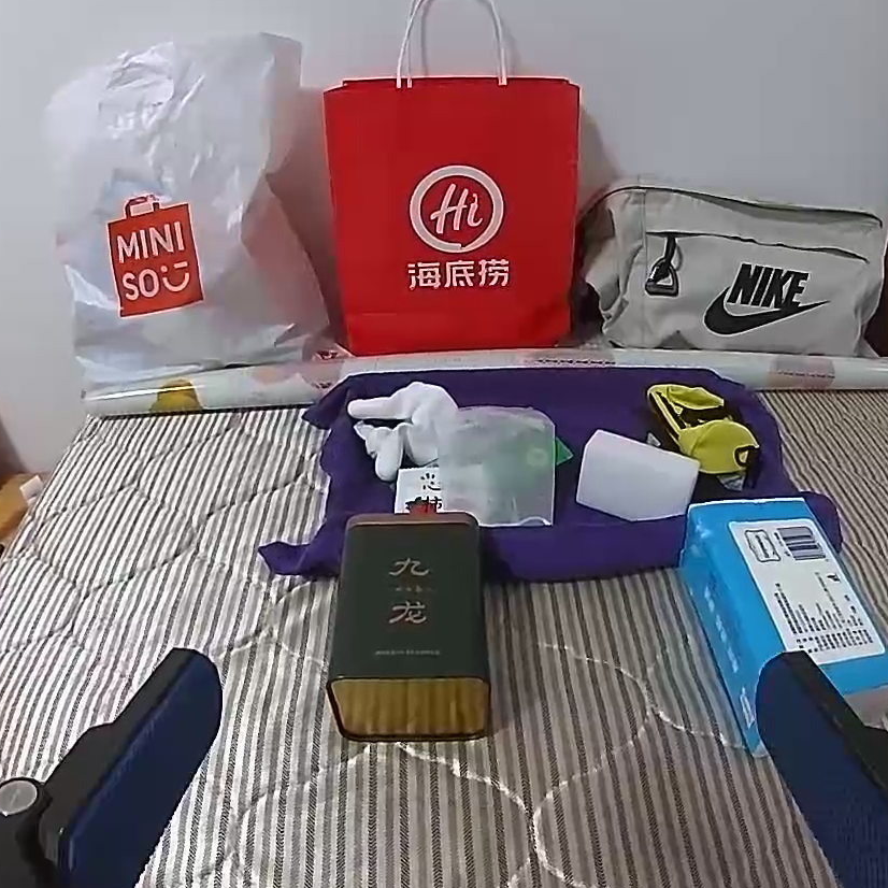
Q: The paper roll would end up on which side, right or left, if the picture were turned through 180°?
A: Left.
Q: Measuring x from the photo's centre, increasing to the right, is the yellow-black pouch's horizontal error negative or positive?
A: Positive.
